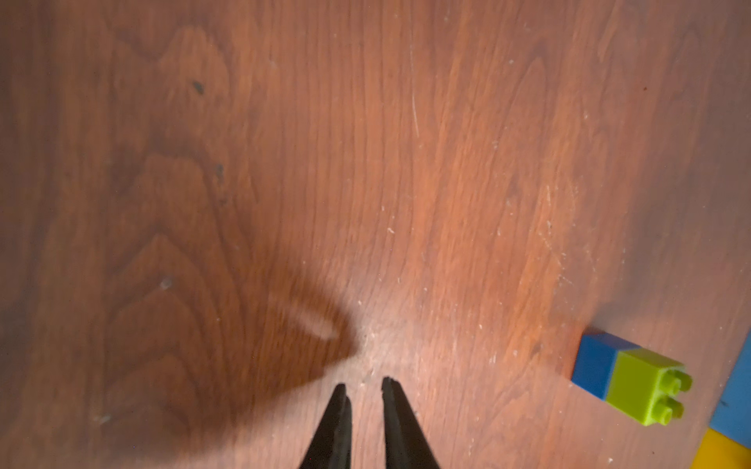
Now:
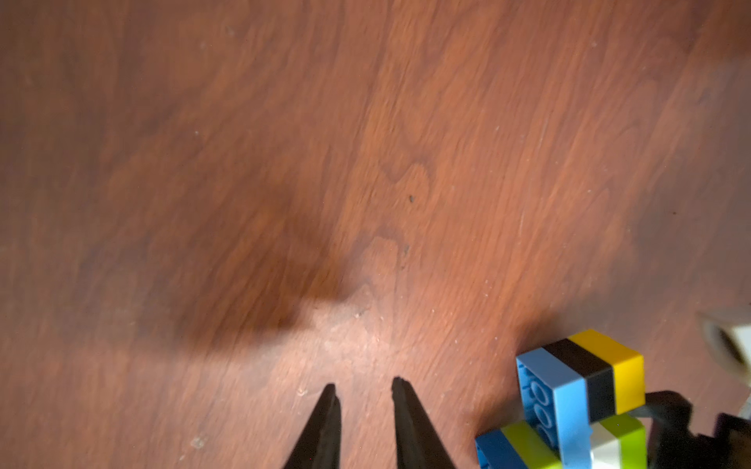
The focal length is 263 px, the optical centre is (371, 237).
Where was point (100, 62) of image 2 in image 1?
out of view
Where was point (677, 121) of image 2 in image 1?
out of view
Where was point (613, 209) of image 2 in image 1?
[550, 96]
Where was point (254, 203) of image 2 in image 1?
out of view
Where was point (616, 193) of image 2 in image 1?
[548, 73]
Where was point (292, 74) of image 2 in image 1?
out of view
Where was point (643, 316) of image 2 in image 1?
[635, 239]
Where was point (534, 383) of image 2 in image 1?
moved
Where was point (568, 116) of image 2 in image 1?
out of view
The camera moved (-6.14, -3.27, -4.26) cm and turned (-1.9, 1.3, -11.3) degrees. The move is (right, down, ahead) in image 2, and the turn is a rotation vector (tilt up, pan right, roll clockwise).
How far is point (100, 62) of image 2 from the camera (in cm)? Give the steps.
Same point in image 1: out of view, so can't triangulate
Depth by eye ≈ 7.0 cm
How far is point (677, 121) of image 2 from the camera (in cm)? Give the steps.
Same point in image 1: out of view, so can't triangulate
Depth by eye ≈ 16.9 cm
